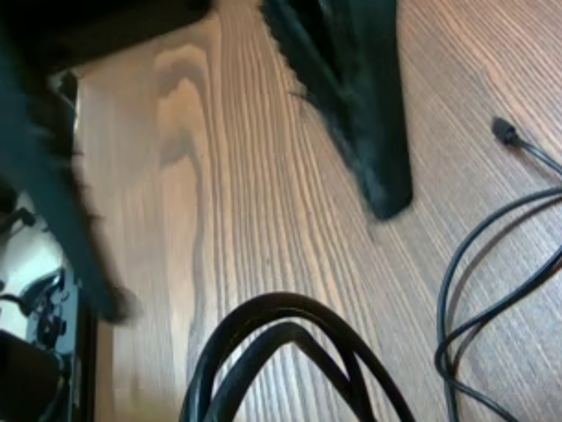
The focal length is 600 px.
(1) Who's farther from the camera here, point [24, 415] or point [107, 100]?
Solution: point [107, 100]
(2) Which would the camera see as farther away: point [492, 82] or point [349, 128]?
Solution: point [492, 82]
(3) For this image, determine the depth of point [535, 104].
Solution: 37.9cm
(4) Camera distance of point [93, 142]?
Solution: 72.1cm
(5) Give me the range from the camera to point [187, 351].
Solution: 42.4cm
